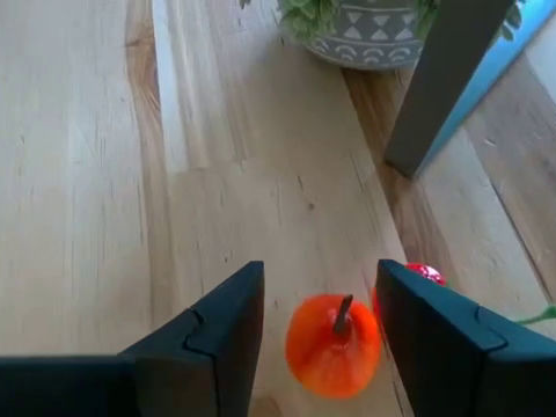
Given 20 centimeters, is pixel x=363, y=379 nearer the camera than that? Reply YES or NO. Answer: YES
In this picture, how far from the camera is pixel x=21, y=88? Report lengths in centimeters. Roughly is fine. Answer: about 19 centimeters
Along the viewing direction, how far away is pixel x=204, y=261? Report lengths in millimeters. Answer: about 146 millimeters
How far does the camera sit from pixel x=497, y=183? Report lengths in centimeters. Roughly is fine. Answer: about 15 centimeters
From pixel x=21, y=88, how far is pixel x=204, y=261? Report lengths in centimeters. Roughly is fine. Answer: about 13 centimeters
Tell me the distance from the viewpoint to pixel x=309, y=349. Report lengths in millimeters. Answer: about 113 millimeters
